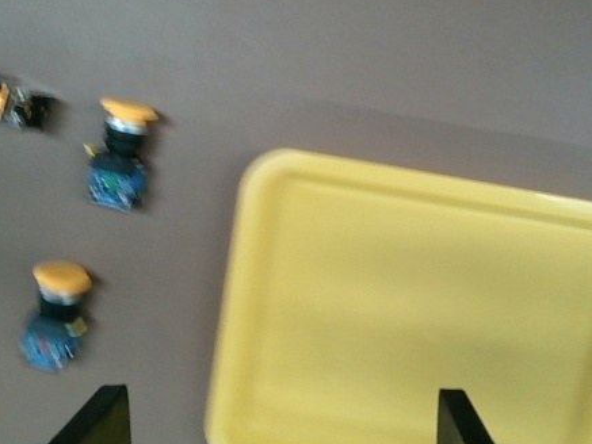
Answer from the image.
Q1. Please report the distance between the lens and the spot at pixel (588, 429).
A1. Roughly 42.5 centimeters

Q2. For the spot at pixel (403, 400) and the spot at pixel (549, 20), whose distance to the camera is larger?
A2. The spot at pixel (403, 400)

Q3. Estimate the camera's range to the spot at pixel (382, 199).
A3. Roughly 40.8 centimeters

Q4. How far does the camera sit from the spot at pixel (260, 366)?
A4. Roughly 44.2 centimeters

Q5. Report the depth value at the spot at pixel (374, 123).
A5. Roughly 39.9 centimeters

